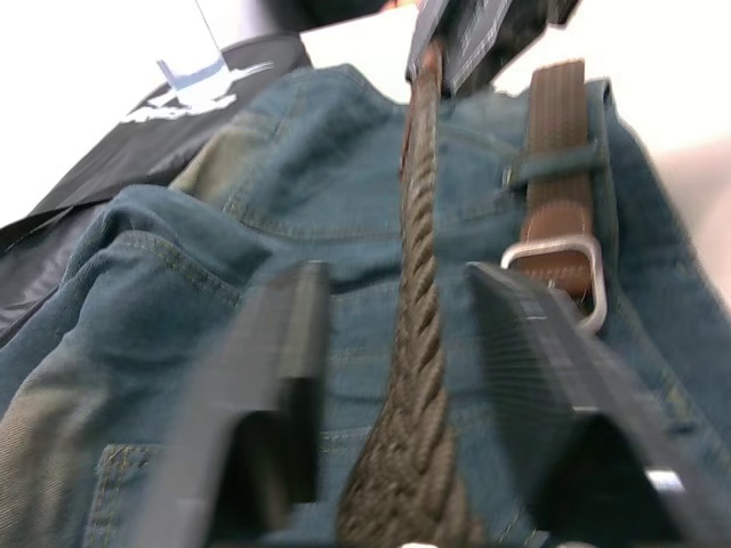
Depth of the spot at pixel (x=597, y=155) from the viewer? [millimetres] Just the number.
220
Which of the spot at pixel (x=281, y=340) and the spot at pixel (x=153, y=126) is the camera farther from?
spot at pixel (x=153, y=126)
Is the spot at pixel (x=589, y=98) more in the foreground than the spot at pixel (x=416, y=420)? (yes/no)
No.
